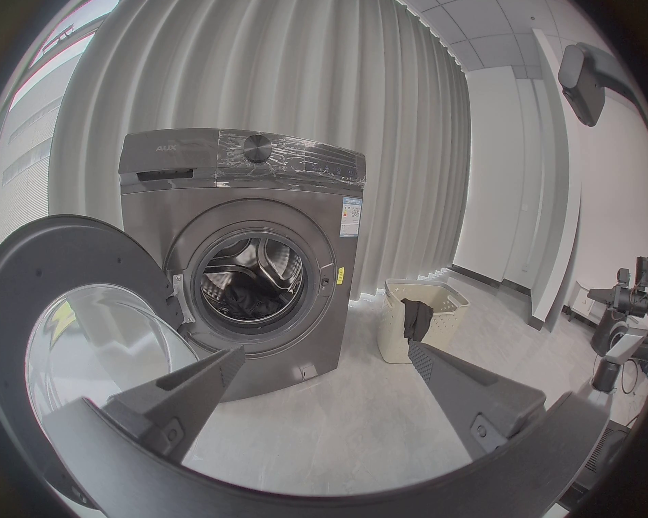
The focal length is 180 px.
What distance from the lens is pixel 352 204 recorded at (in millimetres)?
470

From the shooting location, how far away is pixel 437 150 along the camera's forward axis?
1264 millimetres

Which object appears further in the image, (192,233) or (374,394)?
(374,394)

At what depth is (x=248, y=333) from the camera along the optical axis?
47.2cm

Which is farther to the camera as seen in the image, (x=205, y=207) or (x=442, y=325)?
(x=442, y=325)

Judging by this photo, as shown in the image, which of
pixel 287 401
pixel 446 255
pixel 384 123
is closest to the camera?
pixel 287 401

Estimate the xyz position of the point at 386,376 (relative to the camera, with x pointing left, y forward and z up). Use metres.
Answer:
(-0.284, 0.684, -0.529)

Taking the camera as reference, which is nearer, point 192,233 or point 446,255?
point 192,233

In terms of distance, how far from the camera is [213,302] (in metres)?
0.488

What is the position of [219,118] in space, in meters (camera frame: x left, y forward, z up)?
(0.434, 0.543, 0.585)

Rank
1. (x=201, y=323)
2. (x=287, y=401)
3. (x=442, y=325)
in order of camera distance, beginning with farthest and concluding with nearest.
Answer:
(x=442, y=325), (x=287, y=401), (x=201, y=323)

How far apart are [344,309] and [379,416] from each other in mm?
441

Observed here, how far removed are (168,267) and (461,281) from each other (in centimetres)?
256.7

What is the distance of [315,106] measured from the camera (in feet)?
2.217

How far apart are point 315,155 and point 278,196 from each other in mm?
133

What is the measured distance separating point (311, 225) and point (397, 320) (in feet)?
1.753

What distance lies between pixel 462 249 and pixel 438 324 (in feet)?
6.687

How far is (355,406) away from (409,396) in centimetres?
23.6

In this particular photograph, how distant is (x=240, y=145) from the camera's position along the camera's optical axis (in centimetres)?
29.9

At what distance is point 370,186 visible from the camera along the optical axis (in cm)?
101.9

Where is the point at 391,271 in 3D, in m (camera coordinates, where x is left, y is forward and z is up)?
(-0.554, 1.410, -0.100)

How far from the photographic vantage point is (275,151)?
1.098 ft

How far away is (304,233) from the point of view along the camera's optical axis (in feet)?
1.451
